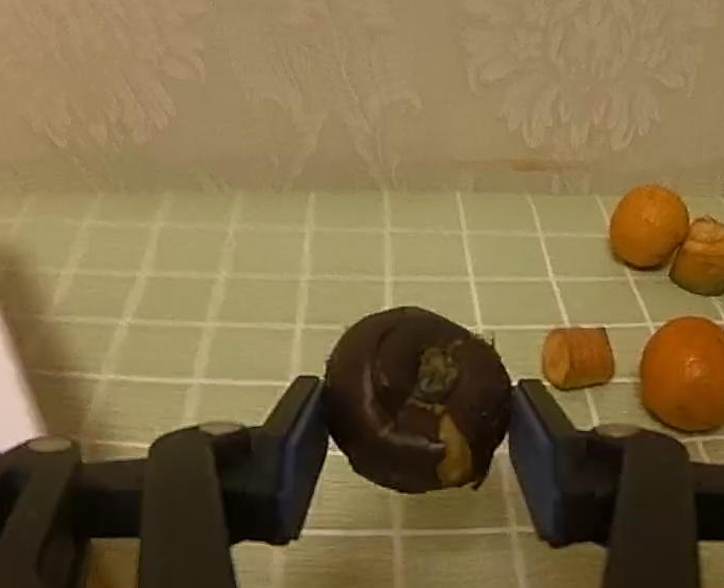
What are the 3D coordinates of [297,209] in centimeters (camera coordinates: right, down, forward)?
(-3.2, -4.2, 39.3)

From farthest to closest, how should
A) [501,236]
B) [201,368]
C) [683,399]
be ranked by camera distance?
1. [501,236]
2. [201,368]
3. [683,399]

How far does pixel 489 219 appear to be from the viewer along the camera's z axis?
38.5 centimetres

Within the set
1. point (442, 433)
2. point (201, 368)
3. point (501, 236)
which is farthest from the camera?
point (501, 236)

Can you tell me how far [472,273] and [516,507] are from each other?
0.429ft

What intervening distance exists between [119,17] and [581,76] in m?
0.244

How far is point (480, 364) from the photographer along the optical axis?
14.2 cm

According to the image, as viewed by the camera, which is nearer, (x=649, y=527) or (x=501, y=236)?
(x=649, y=527)

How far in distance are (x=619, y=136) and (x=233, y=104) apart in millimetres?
210

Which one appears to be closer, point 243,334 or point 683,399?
point 683,399

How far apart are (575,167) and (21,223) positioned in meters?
0.301

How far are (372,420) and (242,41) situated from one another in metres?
0.294

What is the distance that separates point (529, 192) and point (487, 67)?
0.255ft

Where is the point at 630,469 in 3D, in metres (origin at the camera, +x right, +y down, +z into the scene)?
(0.034, 0.023, 0.094)

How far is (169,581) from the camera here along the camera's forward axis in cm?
7.1

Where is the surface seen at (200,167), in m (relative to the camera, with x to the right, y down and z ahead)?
(-0.089, -0.068, 0.423)

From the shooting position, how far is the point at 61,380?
0.295 meters

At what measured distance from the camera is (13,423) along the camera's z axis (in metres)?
0.274

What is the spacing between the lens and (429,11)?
1.221 feet

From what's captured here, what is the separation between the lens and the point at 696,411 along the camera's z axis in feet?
0.857

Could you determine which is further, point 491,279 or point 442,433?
point 491,279

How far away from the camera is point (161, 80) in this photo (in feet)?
1.291

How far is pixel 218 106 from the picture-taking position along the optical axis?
40.2 cm
